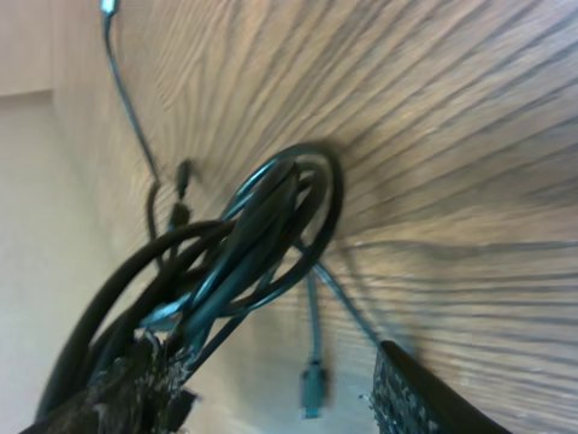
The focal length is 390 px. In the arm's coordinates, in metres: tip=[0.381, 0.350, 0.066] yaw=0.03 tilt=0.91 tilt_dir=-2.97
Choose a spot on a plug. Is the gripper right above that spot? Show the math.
Plug: at (316, 375)
Going straight down, the gripper lands at: (443, 251)
Error right in the picture ≈ -0.054 m
Error up in the picture ≈ -0.123 m
Picture right, in the arm's axes = (cos(yaw), sin(yaw)) = (cos(0.03), sin(0.03)) = (1.000, 0.030)
Picture up, in the arm's axes = (-sin(yaw), cos(yaw)) = (-0.030, 1.000)
Move = error right × picture right + error up × picture up = -0.054 × (1.000, 0.030) + (-0.123) × (-0.030, 1.000) = (-0.050, -0.125) m
Target = tip + move = (0.381, 0.350) + (-0.050, -0.125) = (0.331, 0.225) m
Distance to move = √((-0.050)² + (-0.125)²) = 0.135 m
Lined up (within 0.02 m)? 0.135 ≥ 0.02, so no
